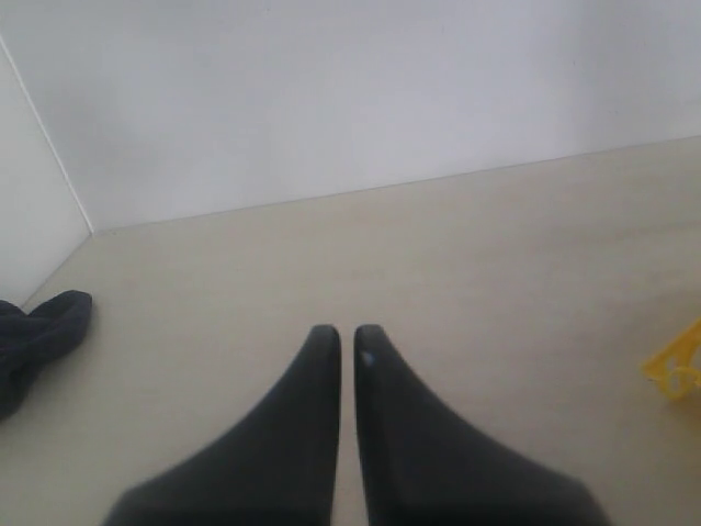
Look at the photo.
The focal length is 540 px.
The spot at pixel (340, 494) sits thirteen inches from the camera.
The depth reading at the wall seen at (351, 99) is twenty-six inches.
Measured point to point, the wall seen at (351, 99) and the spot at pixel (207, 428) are sixteen inches apart.
